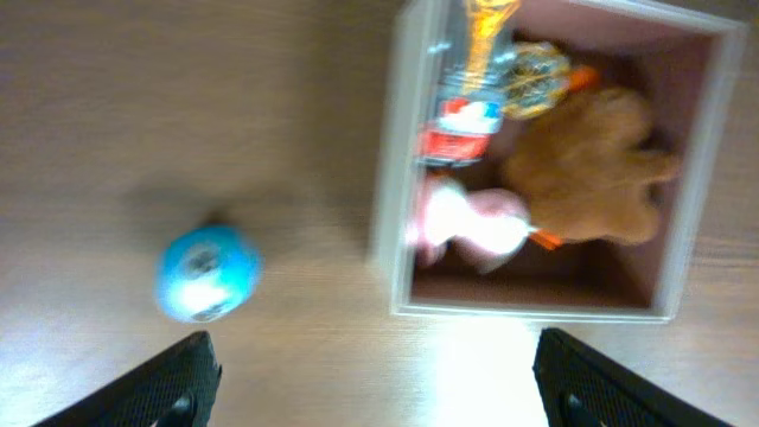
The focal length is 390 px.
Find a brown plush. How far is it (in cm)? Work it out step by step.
Location: (581, 172)
Endpoints: (552, 109), (642, 241)
Apparent size = sqrt((642 - 552)^2 + (241 - 109)^2) = 160 px
Physical size: about 10.7 cm
Depth = focal length * physical size / apparent size = 390 * 10.7 / 160 = 26.1 cm
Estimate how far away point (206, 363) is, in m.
0.091
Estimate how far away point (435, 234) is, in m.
0.260
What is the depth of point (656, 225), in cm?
26.5
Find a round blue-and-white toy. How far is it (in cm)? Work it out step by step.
Location: (209, 268)
Endpoints: (180, 237), (230, 311)
Apparent size = sqrt((230 - 180)^2 + (311 - 237)^2) = 89 px
Physical size: about 5.6 cm
Depth = focal length * physical size / apparent size = 390 * 5.6 / 89 = 24.5 cm
